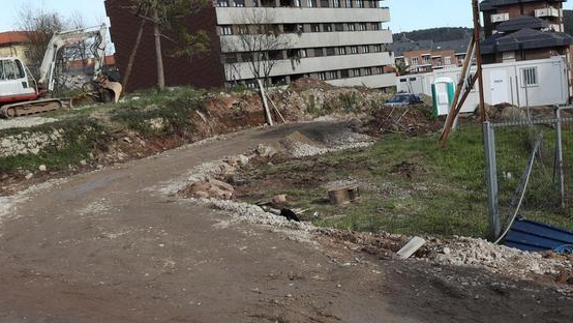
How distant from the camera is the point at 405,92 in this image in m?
52.5

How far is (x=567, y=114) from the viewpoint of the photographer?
3343cm

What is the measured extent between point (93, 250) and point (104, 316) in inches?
144

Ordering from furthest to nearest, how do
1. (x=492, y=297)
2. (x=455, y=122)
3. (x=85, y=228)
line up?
(x=455, y=122)
(x=85, y=228)
(x=492, y=297)

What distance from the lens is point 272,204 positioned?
606 inches

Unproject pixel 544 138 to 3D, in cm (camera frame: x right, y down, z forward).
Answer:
(850, -76, 2124)

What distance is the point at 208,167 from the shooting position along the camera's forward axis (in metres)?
22.3

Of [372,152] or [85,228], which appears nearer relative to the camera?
[85,228]

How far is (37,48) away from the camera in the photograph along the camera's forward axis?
191 feet

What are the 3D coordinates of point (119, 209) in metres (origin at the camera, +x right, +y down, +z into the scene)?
(-3.51, 1.02, 15.03)

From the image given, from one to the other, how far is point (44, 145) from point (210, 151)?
5726mm

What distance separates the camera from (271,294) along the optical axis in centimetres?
835

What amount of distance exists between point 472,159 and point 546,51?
166 feet

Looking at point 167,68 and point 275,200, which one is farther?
point 167,68

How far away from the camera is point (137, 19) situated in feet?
192

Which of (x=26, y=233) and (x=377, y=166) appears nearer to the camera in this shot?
(x=26, y=233)

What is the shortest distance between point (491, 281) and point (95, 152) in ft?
63.4

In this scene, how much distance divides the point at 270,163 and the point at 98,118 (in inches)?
286

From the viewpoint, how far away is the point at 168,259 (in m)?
10.4

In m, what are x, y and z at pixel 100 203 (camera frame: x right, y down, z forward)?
(-4.19, 0.95, 16.18)

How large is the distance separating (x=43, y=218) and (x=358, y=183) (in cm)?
757

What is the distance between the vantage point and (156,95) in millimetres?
34591

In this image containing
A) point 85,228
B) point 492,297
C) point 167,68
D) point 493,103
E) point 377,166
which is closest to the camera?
point 492,297
